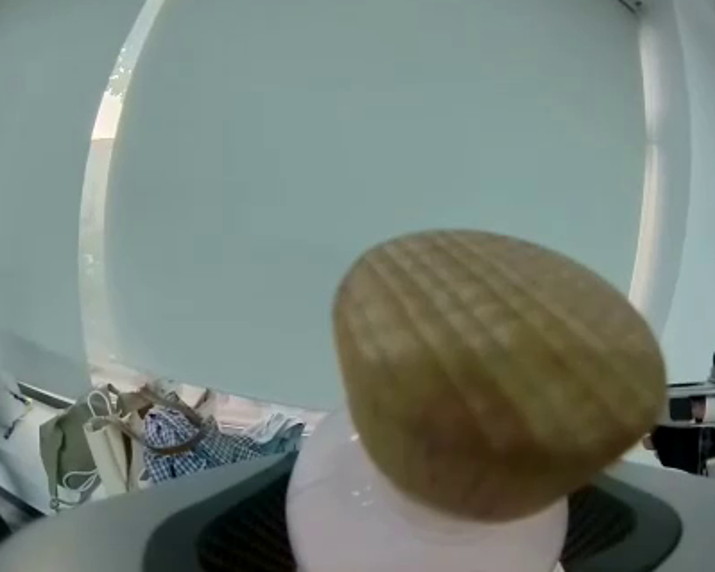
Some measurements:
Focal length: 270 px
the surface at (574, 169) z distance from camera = 64.1 centimeters
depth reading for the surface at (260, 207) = 67.4 centimeters
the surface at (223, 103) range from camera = 63.6 centimeters
